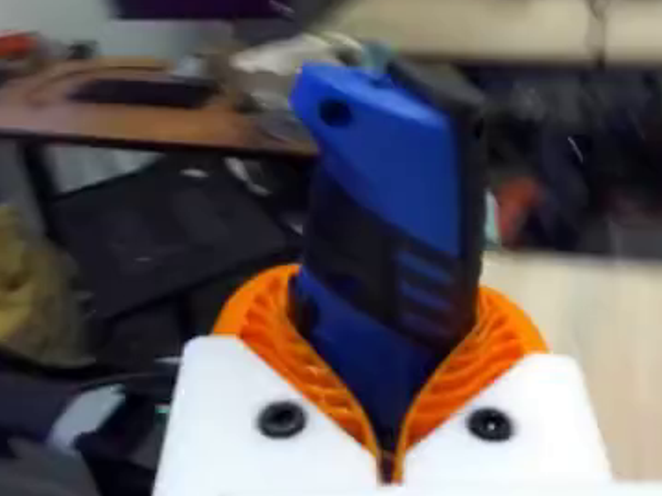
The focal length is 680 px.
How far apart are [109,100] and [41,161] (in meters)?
0.610

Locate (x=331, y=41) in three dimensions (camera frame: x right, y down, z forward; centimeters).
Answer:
(0.1, -47.5, 154.2)

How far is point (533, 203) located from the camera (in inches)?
40.65

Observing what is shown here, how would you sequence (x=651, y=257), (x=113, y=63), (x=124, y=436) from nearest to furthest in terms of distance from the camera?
(x=124, y=436) → (x=651, y=257) → (x=113, y=63)

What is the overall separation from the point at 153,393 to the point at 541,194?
76.1 centimetres

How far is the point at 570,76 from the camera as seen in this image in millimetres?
1947

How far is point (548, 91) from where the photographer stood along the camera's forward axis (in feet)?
10.784

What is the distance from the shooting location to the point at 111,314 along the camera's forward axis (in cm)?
85.4

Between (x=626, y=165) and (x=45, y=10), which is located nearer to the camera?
(x=45, y=10)

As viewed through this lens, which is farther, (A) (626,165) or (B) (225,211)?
(A) (626,165)

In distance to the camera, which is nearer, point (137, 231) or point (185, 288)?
point (185, 288)

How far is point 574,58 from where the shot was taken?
1.932m

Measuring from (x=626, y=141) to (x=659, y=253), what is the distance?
1.766m

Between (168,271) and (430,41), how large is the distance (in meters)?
1.483

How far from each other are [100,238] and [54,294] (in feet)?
2.491

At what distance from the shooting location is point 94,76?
2018mm

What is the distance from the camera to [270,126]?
4.951 feet

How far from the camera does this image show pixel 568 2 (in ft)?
7.945

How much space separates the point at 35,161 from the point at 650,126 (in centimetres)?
224.7

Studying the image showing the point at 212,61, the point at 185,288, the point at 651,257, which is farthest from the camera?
the point at 212,61

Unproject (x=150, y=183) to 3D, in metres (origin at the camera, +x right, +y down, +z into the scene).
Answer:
(-0.293, -0.106, 1.115)

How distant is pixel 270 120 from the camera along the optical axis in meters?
1.506

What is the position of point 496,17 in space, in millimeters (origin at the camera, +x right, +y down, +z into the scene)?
(583, -811, 2323)
